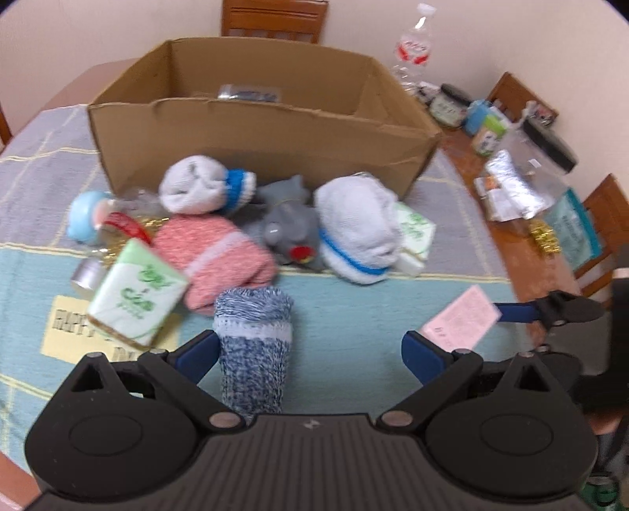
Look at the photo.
(1) What's nearer the camera in this picture, the pink rolled sock at (214,263) or the blue-grey marled sock at (254,346)?
Solution: The blue-grey marled sock.
(2) From where this photo was taken, how far away is the green tissue pack at (138,293) (millimeters)?
Solution: 152 mm.
(3) Give me the range from the camera to the grey toy at (289,232). Use millimeters.
Solution: 198 mm.
(4) How far back from the lens is the cardboard box at (256,138) (millimeters)?
Solution: 198 mm.
(5) What's the distance from my viewpoint to the point at (161,388) (millimeters)?
Solution: 72 mm.
